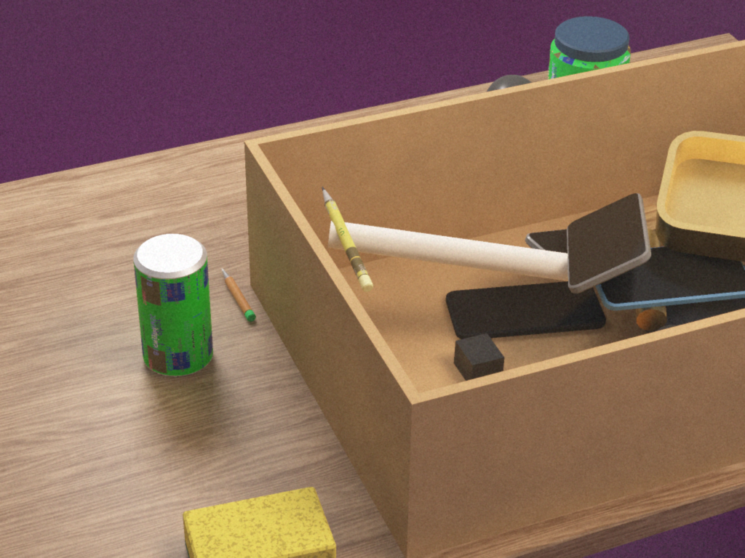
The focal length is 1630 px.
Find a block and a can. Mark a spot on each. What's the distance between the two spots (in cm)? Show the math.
Block: pixel (477, 357), depth: about 149.1 cm
Can: pixel (174, 304), depth: about 145.6 cm
Difference in the image plane: about 27.8 cm
Depth difference = 149.1 - 145.6 = 3.5 cm
Distance = sqrt(difference in the image plane^2 + depth difference^2) = sqrt(27.8^2 + 3.5^2) = 28.0 cm
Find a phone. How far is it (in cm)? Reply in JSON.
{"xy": [523, 310], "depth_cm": 157.9}
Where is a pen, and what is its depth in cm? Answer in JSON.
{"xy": [238, 296], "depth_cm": 159.6}
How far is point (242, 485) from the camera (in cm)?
139.8
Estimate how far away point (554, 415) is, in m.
1.298
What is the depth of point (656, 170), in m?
1.735
